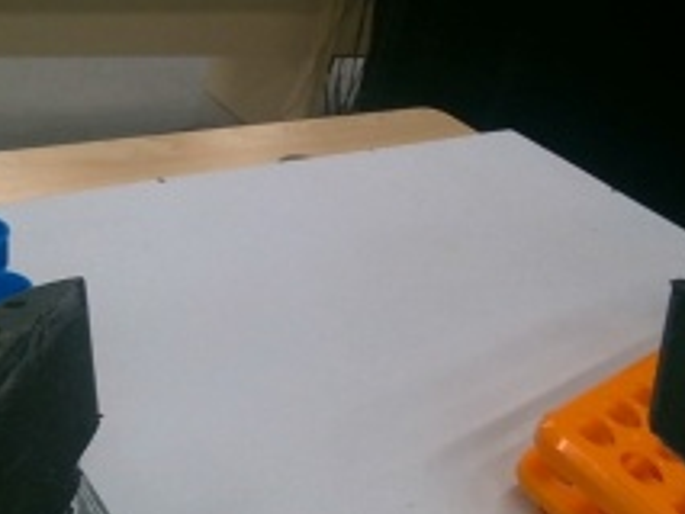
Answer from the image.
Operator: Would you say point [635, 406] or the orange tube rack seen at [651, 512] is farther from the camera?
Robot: point [635, 406]
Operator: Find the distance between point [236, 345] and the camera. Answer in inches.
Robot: 13.8
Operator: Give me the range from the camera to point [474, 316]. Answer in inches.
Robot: 16.8
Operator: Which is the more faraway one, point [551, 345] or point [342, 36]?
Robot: point [342, 36]
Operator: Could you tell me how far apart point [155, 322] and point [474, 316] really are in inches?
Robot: 7.5
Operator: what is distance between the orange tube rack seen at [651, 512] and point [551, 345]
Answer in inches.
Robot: 6.6
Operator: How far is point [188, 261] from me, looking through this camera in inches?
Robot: 15.8
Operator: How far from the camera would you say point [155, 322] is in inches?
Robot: 13.8
